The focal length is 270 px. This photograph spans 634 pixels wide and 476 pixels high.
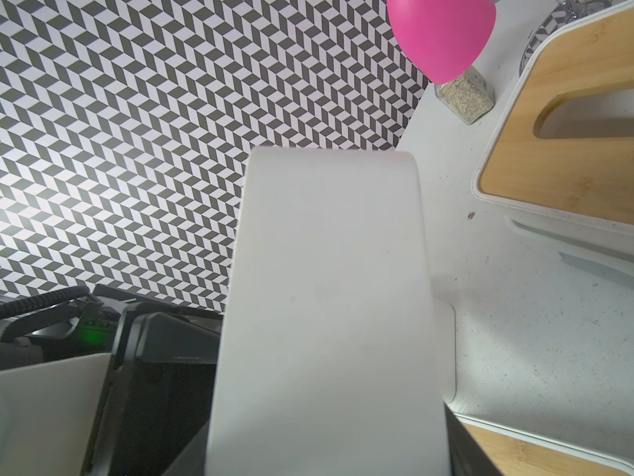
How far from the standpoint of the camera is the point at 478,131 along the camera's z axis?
0.41 metres

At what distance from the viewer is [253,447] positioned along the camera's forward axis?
6.3cm

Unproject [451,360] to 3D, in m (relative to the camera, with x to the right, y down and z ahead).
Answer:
(0.157, 0.133, 0.310)

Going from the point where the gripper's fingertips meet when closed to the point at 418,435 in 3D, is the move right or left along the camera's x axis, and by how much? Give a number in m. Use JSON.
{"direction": "right", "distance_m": 0.021}

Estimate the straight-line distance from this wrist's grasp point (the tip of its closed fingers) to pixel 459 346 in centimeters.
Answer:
29.1

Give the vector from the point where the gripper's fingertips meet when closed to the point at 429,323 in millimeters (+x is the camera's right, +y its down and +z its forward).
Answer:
(27, -31, -20)

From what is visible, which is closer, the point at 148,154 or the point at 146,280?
the point at 148,154

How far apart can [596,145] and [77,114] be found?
70.7 centimetres

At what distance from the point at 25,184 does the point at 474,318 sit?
784 mm

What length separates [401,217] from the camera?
8.1 centimetres

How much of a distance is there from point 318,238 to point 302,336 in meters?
0.03

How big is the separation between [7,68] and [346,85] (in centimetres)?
61.0

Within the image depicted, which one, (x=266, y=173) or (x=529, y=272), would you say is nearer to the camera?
(x=266, y=173)

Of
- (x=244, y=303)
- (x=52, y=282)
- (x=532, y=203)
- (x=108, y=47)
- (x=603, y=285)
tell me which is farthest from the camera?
(x=52, y=282)

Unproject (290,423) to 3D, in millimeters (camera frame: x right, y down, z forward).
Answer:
(-7, 43, 65)

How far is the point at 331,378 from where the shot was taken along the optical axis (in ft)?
0.22

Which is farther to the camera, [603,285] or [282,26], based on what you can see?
[282,26]

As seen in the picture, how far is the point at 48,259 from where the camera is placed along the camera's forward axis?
1.804 ft

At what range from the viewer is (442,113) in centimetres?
51.2

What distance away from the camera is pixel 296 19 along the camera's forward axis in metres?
0.54

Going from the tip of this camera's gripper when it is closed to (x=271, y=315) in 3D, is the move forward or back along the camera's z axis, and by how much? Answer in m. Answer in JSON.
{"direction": "back", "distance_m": 0.021}

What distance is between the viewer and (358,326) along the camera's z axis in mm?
72

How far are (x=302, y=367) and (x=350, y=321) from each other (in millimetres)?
17

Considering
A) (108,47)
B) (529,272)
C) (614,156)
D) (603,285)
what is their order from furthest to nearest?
(108,47) > (529,272) > (603,285) > (614,156)

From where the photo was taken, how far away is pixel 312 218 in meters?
0.08

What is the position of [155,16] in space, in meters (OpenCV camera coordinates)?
(-0.287, -0.366, 0.477)
